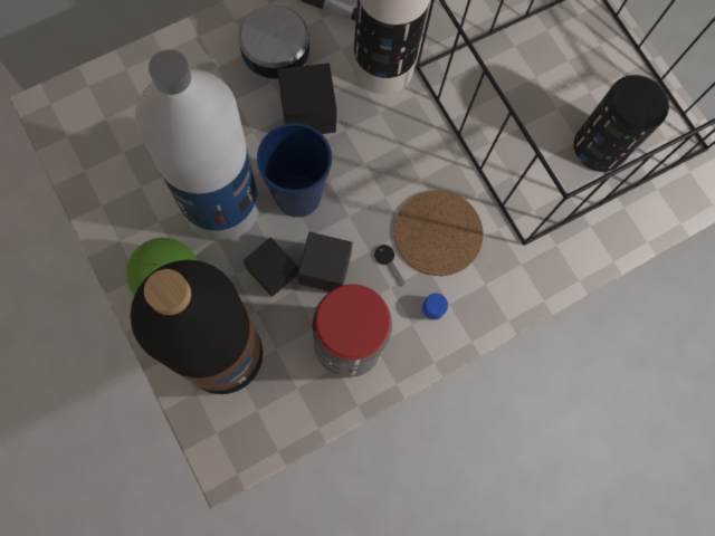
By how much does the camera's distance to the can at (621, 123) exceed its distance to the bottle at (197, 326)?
approx. 0.228 metres
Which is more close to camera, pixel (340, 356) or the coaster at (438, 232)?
pixel (340, 356)
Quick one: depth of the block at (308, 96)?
approx. 0.843 metres
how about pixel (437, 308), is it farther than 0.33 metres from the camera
yes
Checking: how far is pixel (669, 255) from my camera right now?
approx. 1.535 metres
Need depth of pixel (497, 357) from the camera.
approx. 1.464 metres
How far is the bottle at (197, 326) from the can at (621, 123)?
approx. 0.501 metres
